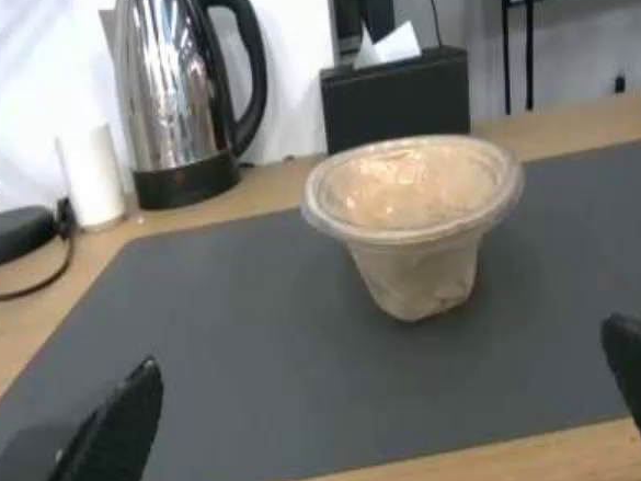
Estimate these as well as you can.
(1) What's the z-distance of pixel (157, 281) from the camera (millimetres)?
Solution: 515 millimetres
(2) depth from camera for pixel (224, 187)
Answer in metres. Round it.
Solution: 0.77 metres
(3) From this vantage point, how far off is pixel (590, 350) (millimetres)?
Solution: 290 millimetres
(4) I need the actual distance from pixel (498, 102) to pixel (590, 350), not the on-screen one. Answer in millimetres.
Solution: 2928 millimetres
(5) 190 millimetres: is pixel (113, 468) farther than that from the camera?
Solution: No
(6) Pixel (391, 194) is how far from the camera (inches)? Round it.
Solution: 18 inches
